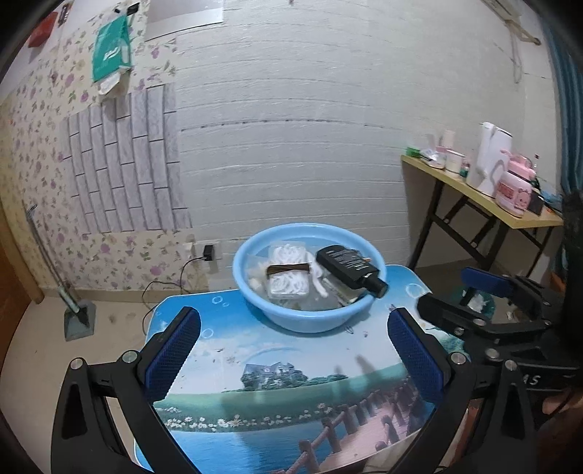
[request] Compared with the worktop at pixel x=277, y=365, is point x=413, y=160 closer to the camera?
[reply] No.
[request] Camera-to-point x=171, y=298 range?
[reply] Approximately 40.6cm.
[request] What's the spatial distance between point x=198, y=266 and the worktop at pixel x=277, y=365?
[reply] Approximately 80.0cm.
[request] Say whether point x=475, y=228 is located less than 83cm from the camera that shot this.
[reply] No.
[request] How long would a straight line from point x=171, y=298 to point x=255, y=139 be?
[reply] Approximately 58.7cm.
